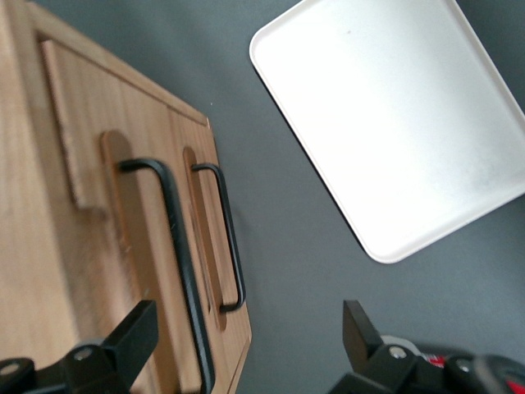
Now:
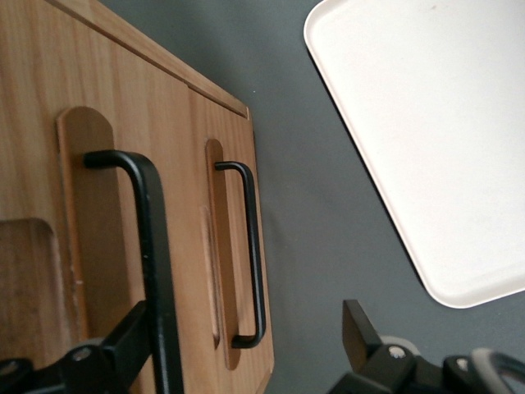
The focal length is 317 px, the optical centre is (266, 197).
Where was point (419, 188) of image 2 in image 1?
[352, 173]
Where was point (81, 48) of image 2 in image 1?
[105, 88]
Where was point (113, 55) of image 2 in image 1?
[121, 89]
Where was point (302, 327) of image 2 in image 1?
[272, 299]
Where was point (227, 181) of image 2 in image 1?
[201, 180]
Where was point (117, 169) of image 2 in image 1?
[139, 172]
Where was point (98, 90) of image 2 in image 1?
[117, 117]
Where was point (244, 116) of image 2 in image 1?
[206, 126]
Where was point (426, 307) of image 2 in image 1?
[368, 266]
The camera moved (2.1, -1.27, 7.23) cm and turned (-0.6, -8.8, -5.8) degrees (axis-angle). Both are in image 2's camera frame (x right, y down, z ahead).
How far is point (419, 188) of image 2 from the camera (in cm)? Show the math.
In image 1: (352, 173)
Lens distortion: small
Without the rotation = (352, 173) rotated by (0.6, 8.8, 5.8) degrees = (409, 180)
Shift in x = 409 - 419 = -10 px
Pixels from centre = 409 - 266 = 143 px
Depth = (focal length * move right - pixels from centre * move ahead) / shift = (317 * 2.1 - 143 * 7.23) / (-10) = (665.7 - 1033.89) / (-10) = -368.19 / (-10) = 36.8 cm
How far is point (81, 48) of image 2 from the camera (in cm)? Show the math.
In image 1: (105, 88)
Lens distortion: small
Without the rotation = (105, 88) rotated by (0.6, 8.8, 5.8) degrees = (173, 78)
Shift in x = 173 - 81 = 92 px
Pixels from centre = 173 - 266 = -93 px
Depth = (focal length * move right - pixels from centre * move ahead) / shift = (317 * 2.1 - (-93) * 7.23) / 92 = (665.7 - (-672.39)) / 92 = 1338.09 / 92 = 14.5 cm
